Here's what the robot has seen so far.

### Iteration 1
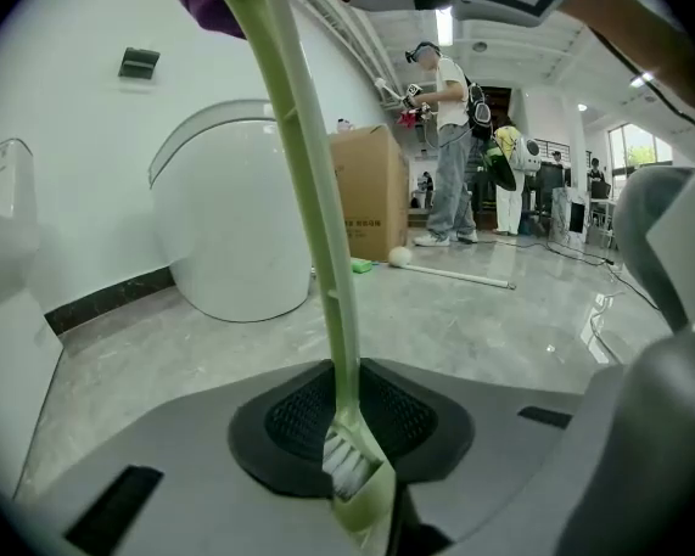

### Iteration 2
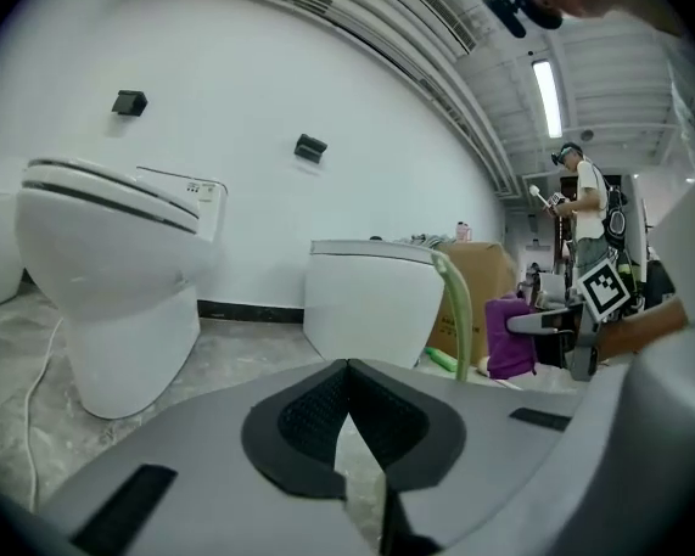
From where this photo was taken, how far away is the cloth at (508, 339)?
Looks like 23.3 cm.
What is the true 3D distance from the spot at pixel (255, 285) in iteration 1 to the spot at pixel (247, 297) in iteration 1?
I'd say 3.5 cm.
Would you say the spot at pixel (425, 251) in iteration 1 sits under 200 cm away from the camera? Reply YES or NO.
YES.
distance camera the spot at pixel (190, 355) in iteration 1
28.9 cm from the camera.
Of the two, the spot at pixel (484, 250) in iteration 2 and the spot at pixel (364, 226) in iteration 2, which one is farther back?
the spot at pixel (364, 226) in iteration 2
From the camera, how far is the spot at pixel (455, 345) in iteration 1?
It's 30.0 cm away.
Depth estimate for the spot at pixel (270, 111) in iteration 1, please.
Depth: 24.5 cm.
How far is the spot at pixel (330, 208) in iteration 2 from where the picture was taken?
111.2 cm, roughly.
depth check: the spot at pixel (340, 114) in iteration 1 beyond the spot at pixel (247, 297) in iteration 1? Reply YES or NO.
YES.
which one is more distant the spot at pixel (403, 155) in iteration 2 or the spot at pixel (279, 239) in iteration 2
The spot at pixel (403, 155) in iteration 2, by depth.
